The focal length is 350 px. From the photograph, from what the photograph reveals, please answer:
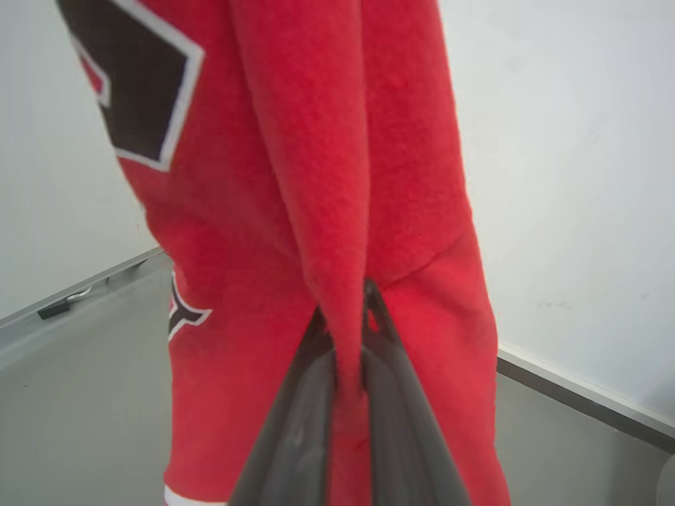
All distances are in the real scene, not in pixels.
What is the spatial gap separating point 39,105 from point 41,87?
29 mm

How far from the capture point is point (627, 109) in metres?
0.371

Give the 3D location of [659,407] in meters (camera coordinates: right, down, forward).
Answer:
(0.522, 0.249, 0.466)

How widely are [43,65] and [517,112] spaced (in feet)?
2.515

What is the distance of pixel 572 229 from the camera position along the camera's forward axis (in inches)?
18.09

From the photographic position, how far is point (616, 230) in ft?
1.389

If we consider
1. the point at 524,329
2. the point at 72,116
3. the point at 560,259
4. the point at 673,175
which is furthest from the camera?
the point at 72,116

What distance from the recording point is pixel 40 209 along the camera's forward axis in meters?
0.668

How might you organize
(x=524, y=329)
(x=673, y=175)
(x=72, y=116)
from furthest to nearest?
(x=72, y=116), (x=524, y=329), (x=673, y=175)

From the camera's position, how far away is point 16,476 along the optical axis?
0.514 meters

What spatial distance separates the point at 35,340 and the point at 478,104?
99.5 cm

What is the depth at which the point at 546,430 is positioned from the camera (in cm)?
54.3

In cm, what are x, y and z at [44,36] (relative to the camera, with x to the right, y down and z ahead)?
(-48.5, -35.9, 58.8)

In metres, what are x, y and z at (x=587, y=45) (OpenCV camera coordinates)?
(0.289, -0.243, 0.374)

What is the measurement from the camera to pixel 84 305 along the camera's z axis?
814 mm

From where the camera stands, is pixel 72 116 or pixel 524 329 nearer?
pixel 524 329

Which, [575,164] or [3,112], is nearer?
[575,164]

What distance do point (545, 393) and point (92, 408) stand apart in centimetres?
85.5

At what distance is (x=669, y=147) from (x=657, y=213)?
0.081 metres

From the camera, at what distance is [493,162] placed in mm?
497

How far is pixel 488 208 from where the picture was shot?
1.740 ft

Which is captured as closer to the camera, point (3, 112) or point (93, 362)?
point (3, 112)

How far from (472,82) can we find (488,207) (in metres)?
0.184
